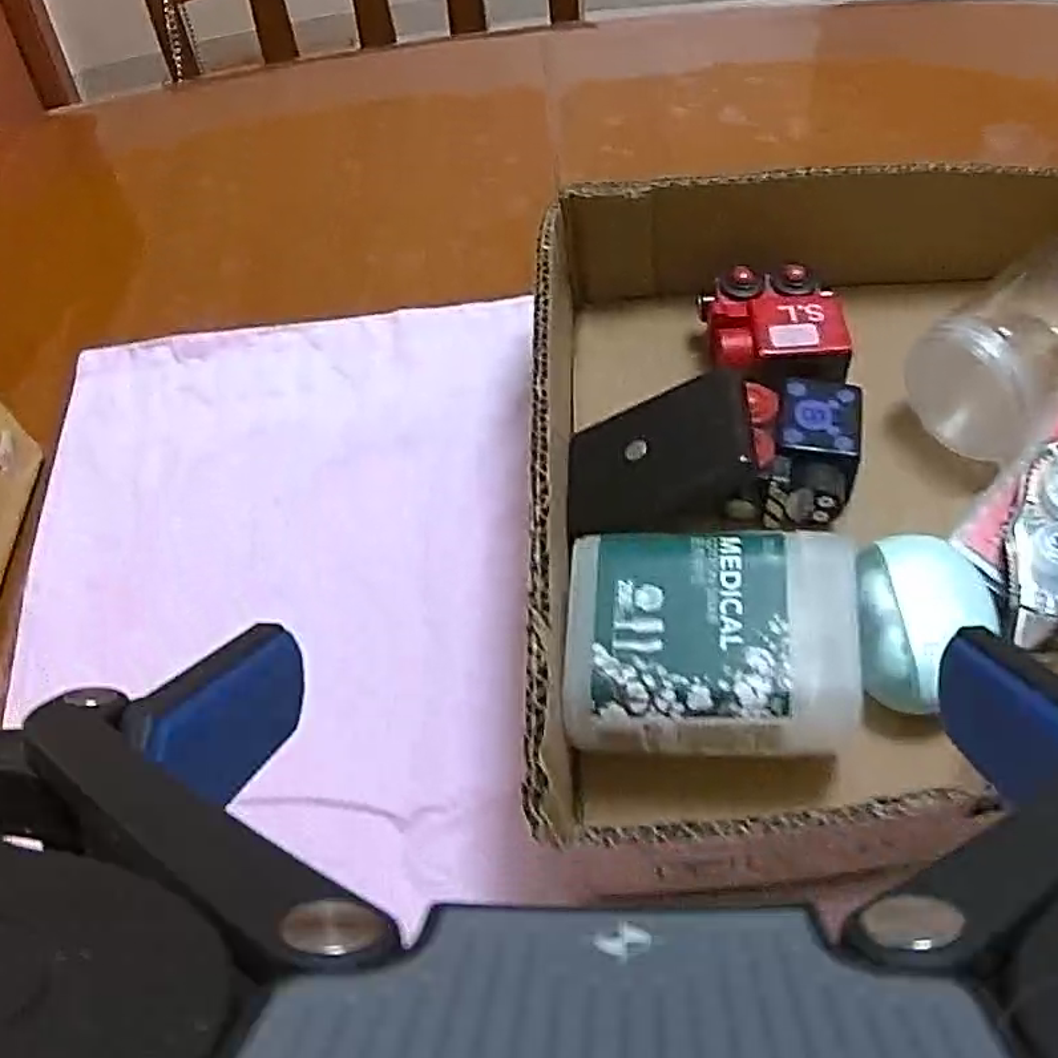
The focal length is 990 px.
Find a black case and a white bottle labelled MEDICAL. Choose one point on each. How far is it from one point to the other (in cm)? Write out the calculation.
Black case: pixel (667, 459), depth ≈ 32.3 cm
White bottle labelled MEDICAL: pixel (714, 632), depth ≈ 26.6 cm
Difference across the image ≈ 4.5 cm
Depth difference = 32.3 - 26.6 = 5.7 cm
Distance = sqrt(difference across the image^2 + depth difference^2) = sqrt(4.5^2 + 5.7^2) = 7.3 cm
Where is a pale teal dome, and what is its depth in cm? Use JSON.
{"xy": [920, 612], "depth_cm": 28.7}
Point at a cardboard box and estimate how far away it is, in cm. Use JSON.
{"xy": [548, 439], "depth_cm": 29.7}
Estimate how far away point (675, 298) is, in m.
0.414
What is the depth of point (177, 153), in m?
0.531
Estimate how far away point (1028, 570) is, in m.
0.298
